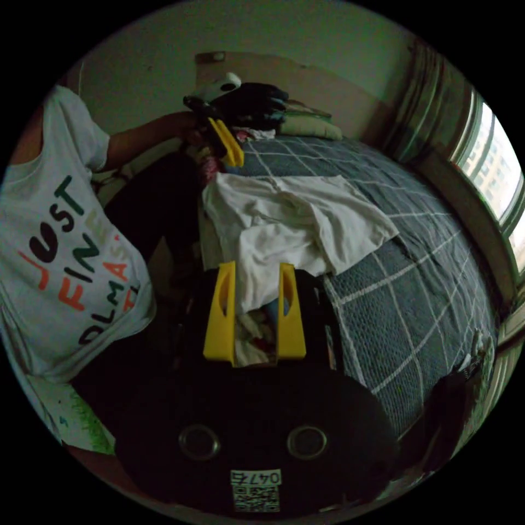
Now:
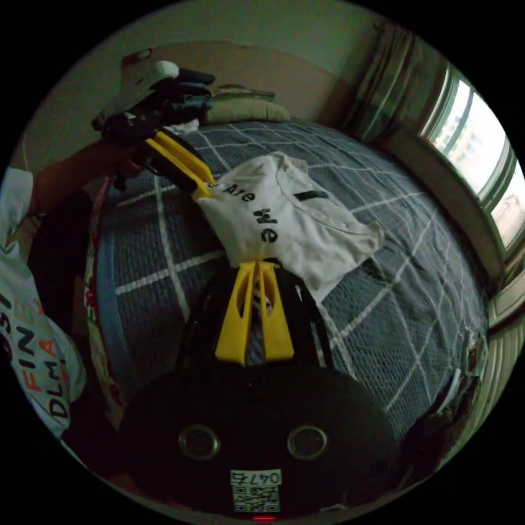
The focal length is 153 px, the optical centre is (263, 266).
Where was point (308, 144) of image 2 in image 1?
[358, 163]
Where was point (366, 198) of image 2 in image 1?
[400, 209]
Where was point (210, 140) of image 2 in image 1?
[291, 150]
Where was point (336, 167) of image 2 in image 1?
[380, 184]
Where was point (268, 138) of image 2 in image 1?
[330, 154]
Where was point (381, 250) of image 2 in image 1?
[410, 243]
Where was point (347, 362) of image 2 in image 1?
[393, 296]
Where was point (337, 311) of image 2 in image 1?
[386, 265]
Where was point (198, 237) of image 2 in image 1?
hidden
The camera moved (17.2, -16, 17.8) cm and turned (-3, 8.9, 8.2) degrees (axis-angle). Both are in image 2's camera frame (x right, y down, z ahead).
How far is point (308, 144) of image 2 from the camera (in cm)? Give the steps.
Match in image 1: (358, 163)
Lens distortion: too large to triangulate
Depth ≈ 65.3 cm
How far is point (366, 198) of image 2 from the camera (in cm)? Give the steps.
Match in image 1: (400, 209)
Lens distortion: too large to triangulate
Depth ≈ 47.7 cm
